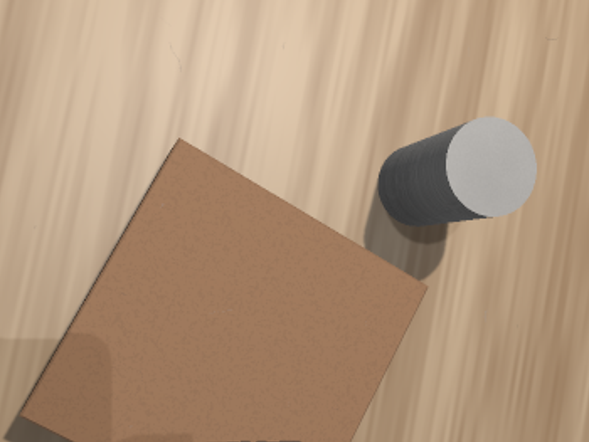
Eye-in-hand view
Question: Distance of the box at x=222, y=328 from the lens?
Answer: 0.231 meters

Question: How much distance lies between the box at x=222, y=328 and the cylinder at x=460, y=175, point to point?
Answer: 0.093 meters

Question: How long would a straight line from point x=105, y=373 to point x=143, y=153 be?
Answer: 0.083 meters

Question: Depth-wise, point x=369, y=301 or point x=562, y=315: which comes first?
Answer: point x=369, y=301

